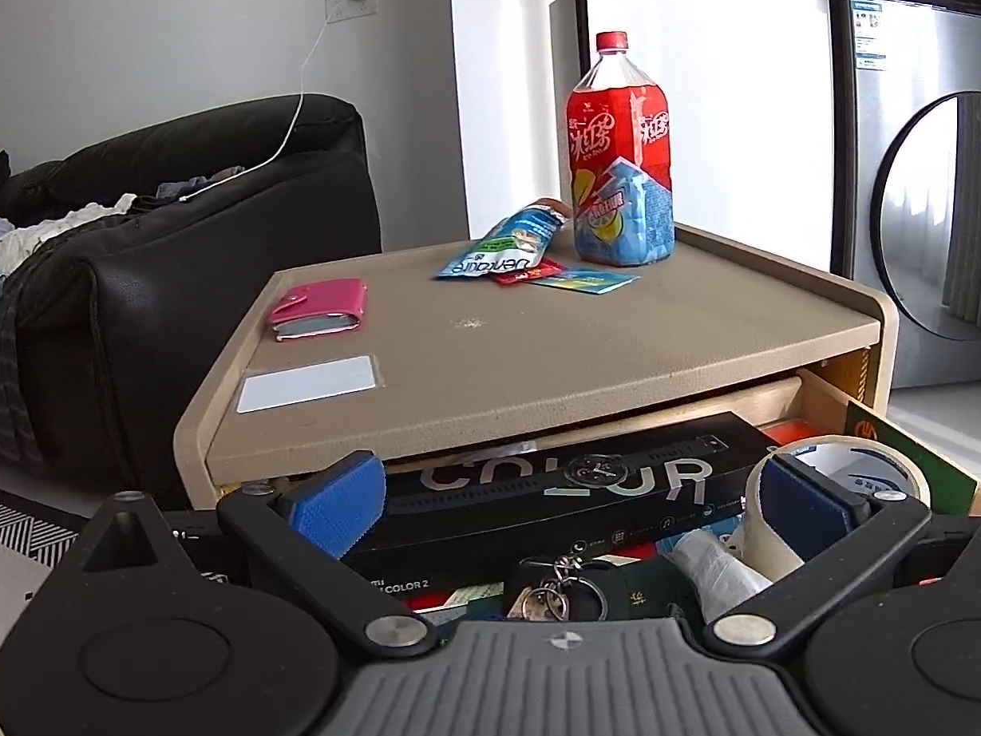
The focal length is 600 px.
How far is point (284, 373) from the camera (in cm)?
34.1
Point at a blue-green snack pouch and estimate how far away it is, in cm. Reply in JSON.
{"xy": [500, 249], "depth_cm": 54.8}
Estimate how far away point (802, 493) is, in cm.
10.4
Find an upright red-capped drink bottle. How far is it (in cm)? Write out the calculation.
Pixel: (622, 161)
Edges: (567, 151), (669, 146)
Span in pixels = √((669 - 567)² + (151 - 146)²) = 102 px
Physical span ≈ 9.1 cm
Depth = focal length × physical span / span in pixels = 600 × 9.1 / 102 = 53.5 cm
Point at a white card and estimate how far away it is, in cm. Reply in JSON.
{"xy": [309, 382], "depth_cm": 32.6}
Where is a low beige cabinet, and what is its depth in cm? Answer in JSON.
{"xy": [500, 353], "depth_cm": 35.7}
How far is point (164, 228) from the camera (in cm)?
78.6
